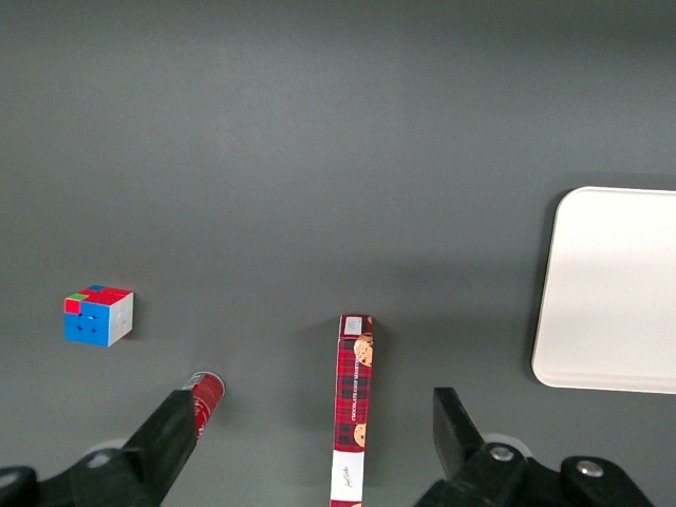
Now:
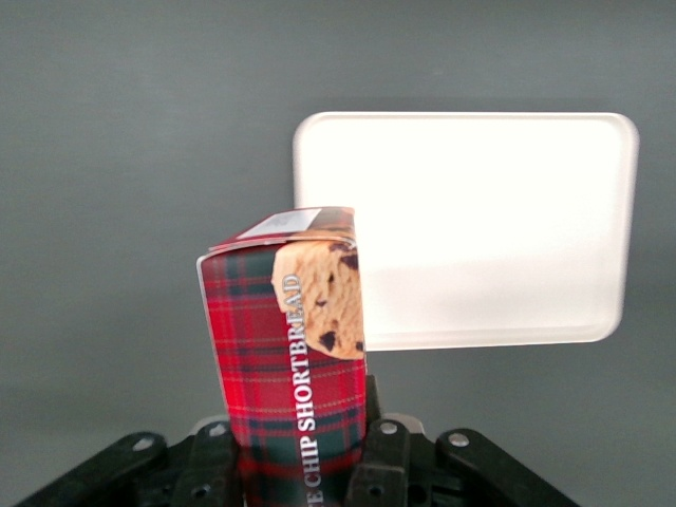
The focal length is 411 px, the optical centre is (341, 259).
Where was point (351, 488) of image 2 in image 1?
on the gripper
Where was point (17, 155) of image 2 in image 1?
[298, 206]
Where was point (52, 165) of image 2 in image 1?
[325, 215]
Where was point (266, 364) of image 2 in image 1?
moved
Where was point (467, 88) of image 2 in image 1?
out of view
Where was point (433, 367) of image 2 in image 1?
[624, 408]
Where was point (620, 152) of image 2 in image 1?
out of view
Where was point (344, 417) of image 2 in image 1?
moved
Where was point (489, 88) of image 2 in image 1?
out of view
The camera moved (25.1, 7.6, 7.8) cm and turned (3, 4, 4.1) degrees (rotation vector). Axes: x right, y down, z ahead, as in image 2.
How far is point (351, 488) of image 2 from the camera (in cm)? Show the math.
Same point in image 1: it moves with the camera, so can't triangulate
Depth by eye: about 8.5 cm
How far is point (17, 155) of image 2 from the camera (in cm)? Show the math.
Same point in image 1: (298, 206)
Lens distortion: small
Corrected for the turn = (298, 206) rotated by (-3, -4, -4.1) degrees = (266, 232)
Disparity in x = 266 - 17 = 249 px
Pixels from centre = 266 - 341 = -75 px
Depth = (focal length * move right - pixels from centre * move ahead) / disparity = (411 * 25.1 - (-75) * 7.8) / 249 = (10316.1 - (-585)) / 249 = 10901.1 / 249 = 43.8 cm
